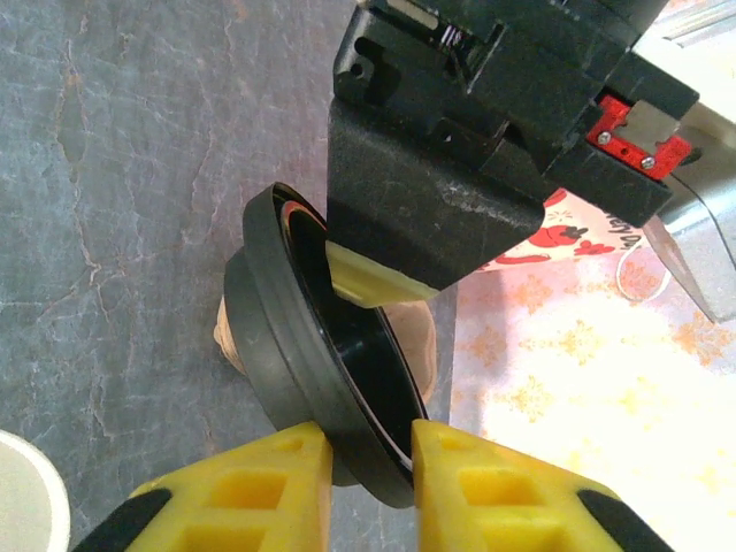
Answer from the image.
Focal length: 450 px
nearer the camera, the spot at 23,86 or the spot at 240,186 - the spot at 23,86
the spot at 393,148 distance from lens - 4 in
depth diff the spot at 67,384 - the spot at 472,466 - 8 in
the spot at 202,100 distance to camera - 14 in
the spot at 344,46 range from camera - 4 in
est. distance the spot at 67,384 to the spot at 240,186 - 8 in
